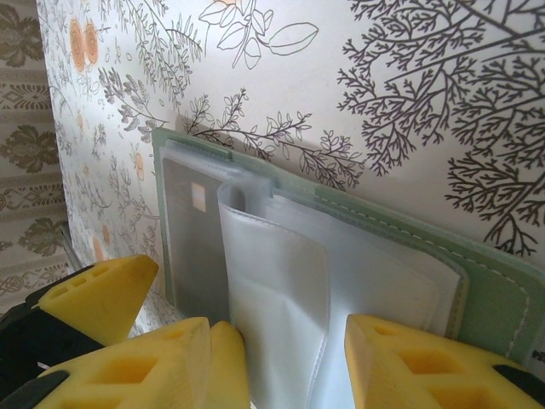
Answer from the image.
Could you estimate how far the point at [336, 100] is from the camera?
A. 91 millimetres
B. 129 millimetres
A. 91 millimetres
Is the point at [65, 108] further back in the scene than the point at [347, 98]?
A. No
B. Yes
B. Yes
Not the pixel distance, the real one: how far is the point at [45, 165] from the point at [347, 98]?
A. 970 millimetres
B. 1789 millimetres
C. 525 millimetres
C. 525 millimetres
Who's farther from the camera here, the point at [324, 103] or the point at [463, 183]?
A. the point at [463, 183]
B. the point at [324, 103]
B. the point at [324, 103]
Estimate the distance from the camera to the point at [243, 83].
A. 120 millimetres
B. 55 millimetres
A. 120 millimetres
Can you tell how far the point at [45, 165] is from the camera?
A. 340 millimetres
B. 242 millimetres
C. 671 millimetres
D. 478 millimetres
D. 478 millimetres
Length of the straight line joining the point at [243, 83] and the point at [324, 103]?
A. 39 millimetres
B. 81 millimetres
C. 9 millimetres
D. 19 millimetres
A. 39 millimetres
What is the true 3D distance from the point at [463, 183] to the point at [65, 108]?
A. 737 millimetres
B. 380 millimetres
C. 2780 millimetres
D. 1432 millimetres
B. 380 millimetres
